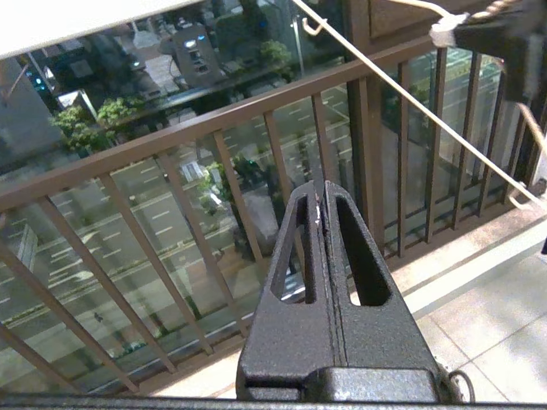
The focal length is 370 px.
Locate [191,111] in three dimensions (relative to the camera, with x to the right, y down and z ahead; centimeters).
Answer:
(-17.9, -20.4, 81.8)

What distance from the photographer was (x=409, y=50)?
0.916 metres

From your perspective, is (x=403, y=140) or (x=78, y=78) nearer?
(x=78, y=78)

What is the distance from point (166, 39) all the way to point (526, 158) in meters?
1.322

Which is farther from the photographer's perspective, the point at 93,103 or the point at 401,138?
the point at 401,138

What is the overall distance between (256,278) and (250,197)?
294 millimetres

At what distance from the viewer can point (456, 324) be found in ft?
4.487

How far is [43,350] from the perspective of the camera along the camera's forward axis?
3.145 feet

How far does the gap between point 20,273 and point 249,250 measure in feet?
1.791

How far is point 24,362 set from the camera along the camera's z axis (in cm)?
95.0

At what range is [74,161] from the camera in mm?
767

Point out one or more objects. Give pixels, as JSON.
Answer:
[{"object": "hanger", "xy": [471, 148]}]

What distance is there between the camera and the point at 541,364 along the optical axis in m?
1.253

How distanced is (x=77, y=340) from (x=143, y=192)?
0.467 meters

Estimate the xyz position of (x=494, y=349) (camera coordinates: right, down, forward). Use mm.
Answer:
(803, 528, 1311)

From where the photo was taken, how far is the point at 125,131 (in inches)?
30.81

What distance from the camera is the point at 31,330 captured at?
3.000ft
